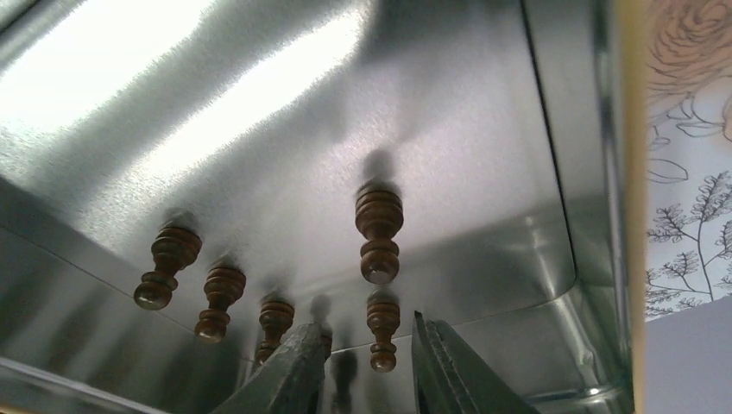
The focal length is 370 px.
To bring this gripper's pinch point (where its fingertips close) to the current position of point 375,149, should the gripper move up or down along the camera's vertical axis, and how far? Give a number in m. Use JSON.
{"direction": "up", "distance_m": 0.052}

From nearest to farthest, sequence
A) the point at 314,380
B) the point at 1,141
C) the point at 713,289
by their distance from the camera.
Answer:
the point at 314,380
the point at 1,141
the point at 713,289

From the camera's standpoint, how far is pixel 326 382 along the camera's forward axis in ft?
0.662

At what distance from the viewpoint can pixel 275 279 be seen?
16.0 centimetres

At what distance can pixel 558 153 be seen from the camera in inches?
4.46

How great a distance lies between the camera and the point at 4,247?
0.445 ft

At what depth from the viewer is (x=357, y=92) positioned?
0.097 meters

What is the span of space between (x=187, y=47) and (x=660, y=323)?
242 millimetres

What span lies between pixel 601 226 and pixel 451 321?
0.082 meters

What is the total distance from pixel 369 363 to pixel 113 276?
0.130m

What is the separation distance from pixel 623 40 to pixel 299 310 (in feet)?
0.517

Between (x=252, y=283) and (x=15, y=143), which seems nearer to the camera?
(x=15, y=143)

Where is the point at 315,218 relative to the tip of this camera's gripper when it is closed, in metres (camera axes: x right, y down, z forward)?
(-0.020, -0.031, 0.037)

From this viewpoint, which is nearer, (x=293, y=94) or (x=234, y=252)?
(x=293, y=94)

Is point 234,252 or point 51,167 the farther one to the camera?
point 234,252

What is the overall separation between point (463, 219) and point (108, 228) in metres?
0.131

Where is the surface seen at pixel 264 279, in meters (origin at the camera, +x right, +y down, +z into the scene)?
(-0.044, 0.030, 0.160)

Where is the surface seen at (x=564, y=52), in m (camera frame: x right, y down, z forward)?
(0.049, -0.039, 0.091)

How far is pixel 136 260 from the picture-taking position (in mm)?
150

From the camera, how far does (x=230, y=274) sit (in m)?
0.151

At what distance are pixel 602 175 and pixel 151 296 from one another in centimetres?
15.2

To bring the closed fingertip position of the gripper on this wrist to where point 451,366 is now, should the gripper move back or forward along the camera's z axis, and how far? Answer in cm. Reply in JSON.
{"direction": "back", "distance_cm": 2.6}

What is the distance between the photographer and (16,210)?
130 mm

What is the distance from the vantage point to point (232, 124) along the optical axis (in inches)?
4.10

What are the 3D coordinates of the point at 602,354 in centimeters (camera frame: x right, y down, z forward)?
(8.9, 5.4, 13.9)

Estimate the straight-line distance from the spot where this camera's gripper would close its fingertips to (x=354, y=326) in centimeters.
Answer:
9.7

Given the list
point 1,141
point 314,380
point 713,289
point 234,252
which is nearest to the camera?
point 314,380
